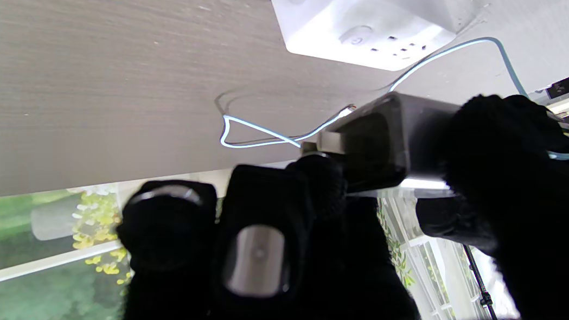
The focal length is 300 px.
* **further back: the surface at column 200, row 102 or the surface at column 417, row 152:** the surface at column 200, row 102
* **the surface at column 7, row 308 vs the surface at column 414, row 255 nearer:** the surface at column 7, row 308
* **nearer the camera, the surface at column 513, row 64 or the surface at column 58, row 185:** the surface at column 58, row 185
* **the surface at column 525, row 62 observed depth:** 41.1 cm
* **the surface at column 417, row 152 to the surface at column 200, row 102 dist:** 19.6 cm
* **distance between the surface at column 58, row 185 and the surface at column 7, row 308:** 14.7 cm
